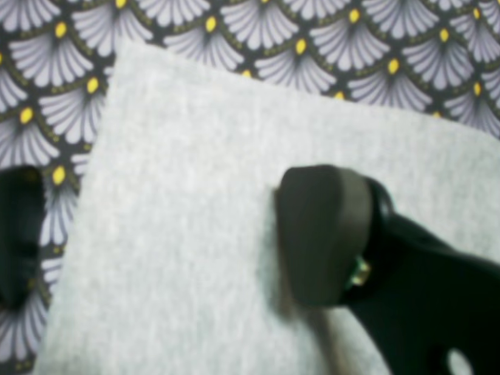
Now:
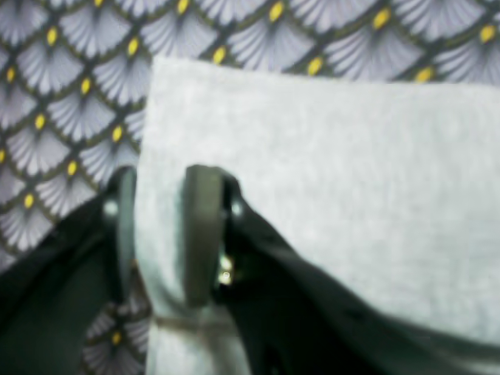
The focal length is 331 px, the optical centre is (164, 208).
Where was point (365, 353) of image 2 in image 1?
on the gripper
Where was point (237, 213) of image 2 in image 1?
moved
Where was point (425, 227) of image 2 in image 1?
out of view
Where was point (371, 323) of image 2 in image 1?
on the gripper
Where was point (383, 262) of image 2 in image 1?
out of view
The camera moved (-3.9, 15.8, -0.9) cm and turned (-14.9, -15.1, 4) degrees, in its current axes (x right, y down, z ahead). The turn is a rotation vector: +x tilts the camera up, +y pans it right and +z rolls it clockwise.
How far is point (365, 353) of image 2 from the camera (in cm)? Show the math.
Match in image 1: it moves with the camera, so can't triangulate
Estimated depth ≈ 5.0 cm
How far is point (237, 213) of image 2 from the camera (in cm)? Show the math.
Match in image 1: it moved, so can't triangulate
Estimated depth ≈ 9.2 cm
